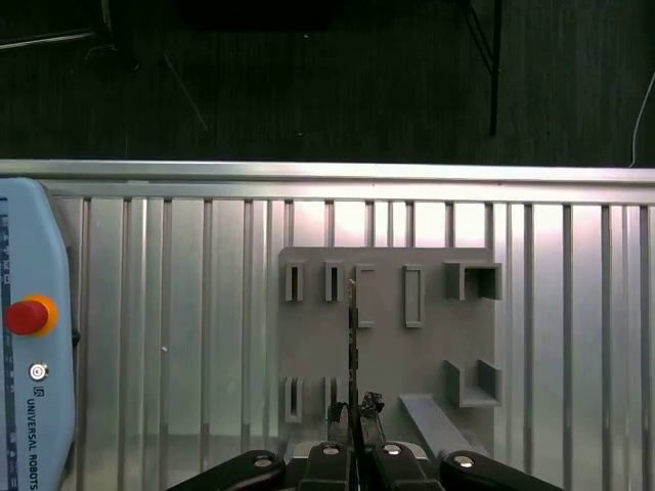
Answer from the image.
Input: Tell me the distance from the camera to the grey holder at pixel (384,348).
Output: Close to 38.8 centimetres.
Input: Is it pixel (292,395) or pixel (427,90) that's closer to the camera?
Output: Pixel (292,395) is in front.
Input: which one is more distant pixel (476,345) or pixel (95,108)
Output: That's pixel (95,108).
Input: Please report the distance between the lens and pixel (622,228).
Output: I'd say 40.3 centimetres.
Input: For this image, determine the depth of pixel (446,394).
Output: Its depth is about 38.6 centimetres.
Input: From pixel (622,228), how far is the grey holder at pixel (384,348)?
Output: Roughly 26.9 centimetres in a straight line.
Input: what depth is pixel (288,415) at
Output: About 36.3 centimetres from the camera.
